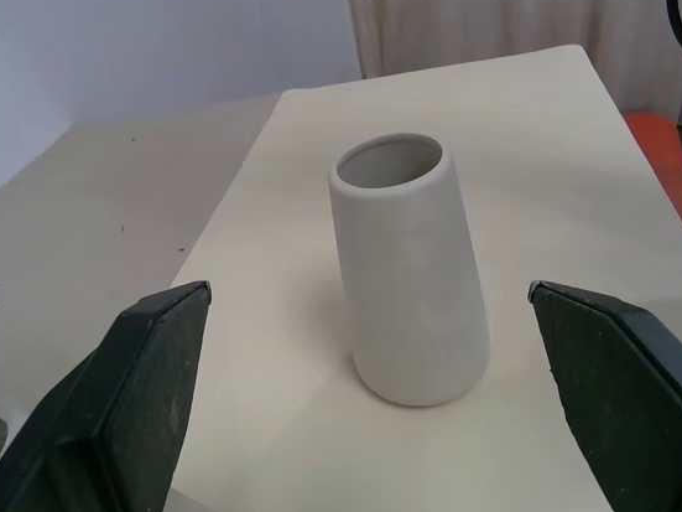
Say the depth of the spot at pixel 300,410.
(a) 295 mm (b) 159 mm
(a) 295 mm

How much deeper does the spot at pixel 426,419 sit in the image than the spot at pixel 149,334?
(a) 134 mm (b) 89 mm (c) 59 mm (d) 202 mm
(d) 202 mm

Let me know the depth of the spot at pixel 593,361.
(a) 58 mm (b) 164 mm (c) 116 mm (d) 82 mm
(d) 82 mm

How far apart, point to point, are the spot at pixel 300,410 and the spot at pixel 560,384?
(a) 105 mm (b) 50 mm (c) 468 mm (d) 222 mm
(d) 222 mm

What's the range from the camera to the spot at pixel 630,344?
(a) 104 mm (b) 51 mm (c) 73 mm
(c) 73 mm

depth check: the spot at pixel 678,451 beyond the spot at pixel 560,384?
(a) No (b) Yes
(a) No

